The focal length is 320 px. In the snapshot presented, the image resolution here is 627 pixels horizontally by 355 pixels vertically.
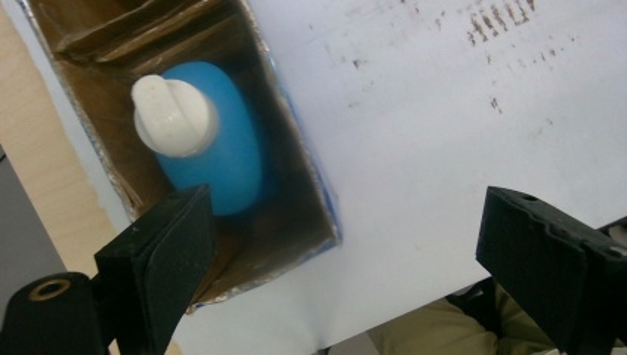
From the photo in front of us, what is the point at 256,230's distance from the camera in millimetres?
322

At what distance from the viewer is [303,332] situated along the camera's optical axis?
1.122 feet

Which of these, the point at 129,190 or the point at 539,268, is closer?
the point at 539,268

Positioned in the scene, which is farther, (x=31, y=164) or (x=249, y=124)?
(x=31, y=164)

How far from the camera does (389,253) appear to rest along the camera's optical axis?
334 mm

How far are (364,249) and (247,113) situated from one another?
21.5 centimetres

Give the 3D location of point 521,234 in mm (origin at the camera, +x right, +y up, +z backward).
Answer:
(51, -14, -78)

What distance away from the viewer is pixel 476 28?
0.317 meters

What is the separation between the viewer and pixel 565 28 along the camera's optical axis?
316 millimetres

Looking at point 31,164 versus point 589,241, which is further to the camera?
point 31,164

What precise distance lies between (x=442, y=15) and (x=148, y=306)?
0.354m

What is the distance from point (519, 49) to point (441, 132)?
112 millimetres

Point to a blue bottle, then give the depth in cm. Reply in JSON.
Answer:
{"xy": [216, 157], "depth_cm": 15.6}

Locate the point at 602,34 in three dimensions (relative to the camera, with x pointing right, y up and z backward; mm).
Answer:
(285, 142, -315)

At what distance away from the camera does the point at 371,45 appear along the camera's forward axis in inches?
12.62

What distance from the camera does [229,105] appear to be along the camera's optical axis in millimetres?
160

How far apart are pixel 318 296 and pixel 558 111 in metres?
0.309

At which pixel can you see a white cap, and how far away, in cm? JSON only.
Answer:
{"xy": [173, 113], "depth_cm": 12.9}

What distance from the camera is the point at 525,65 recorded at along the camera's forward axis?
31.9 centimetres
